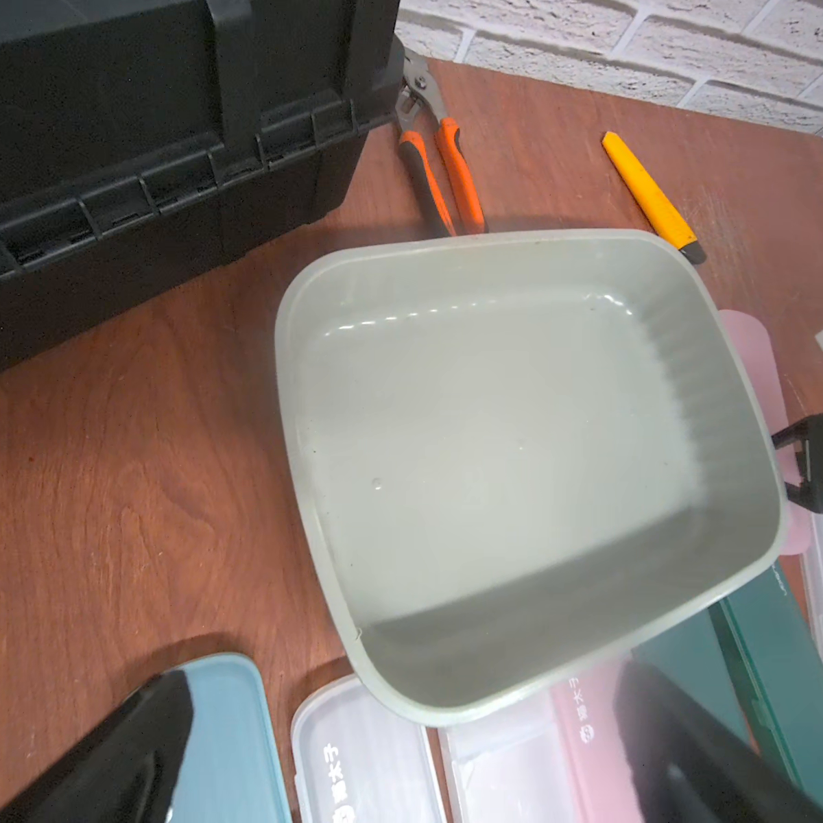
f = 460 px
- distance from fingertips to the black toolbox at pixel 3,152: 0.211 meters.
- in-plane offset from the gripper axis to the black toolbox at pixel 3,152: Left 0.143 meters, up 0.095 meters.
